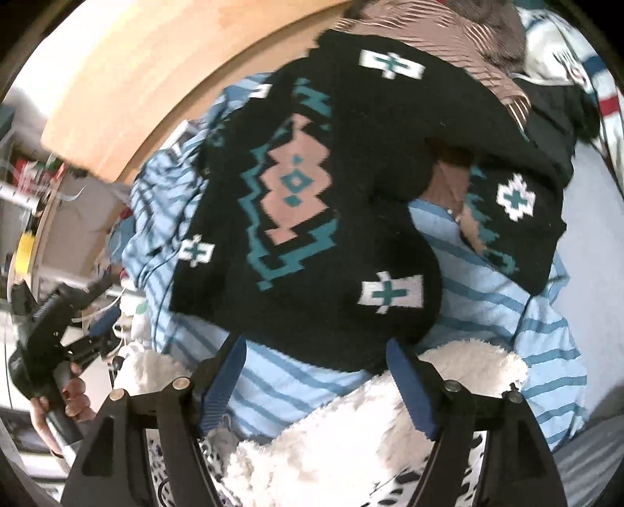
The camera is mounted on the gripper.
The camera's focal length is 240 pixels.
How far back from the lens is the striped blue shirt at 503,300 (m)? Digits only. 0.208
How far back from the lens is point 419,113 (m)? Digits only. 0.227
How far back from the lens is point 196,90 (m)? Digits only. 0.462
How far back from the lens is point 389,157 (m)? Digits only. 0.258
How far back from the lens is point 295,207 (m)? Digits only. 0.328
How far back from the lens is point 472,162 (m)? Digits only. 0.224
